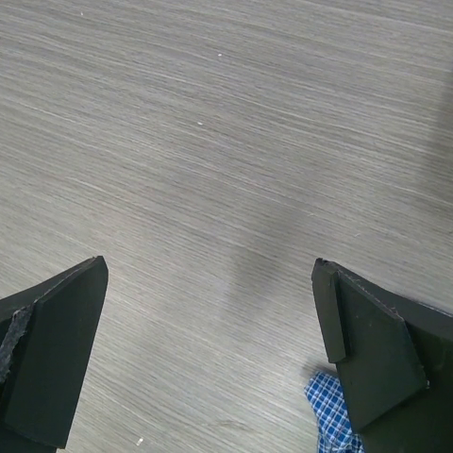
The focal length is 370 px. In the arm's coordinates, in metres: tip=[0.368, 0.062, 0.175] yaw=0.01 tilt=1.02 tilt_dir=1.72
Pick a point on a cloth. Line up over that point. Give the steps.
Cloth: at (338, 438)
Going straight down, the gripper lands at: (256, 273)
Offset right in the image ≈ 0.058 m
Offset up in the image ≈ -0.110 m
Image right, in the arm's axes = (cos(yaw), sin(yaw)) = (cos(0.01), sin(0.01)) = (1.000, 0.010)
Image up, in the arm's axes = (-sin(yaw), cos(yaw)) = (-0.010, 1.000)
Move = offset right · image right + offset up · image up = 0.058 · (1.000, 0.010) + (-0.110) · (-0.010, 1.000) = (0.059, -0.109) m
New position = tip + move = (0.368, 0.062) + (0.059, -0.109) = (0.427, -0.047) m
Distance to move = √(0.059² + (-0.109)²) = 0.124 m
Already lined up (within 0.02 m)? 0.124 ≥ 0.02, so no
